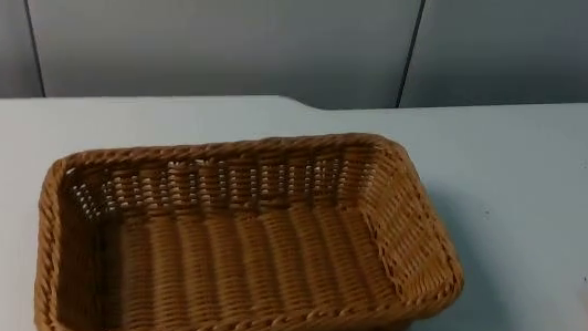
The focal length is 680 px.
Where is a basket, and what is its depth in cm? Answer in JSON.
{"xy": [242, 265], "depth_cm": 56.0}
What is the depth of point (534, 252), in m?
0.620
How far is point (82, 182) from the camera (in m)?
0.545
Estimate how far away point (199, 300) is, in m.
0.530
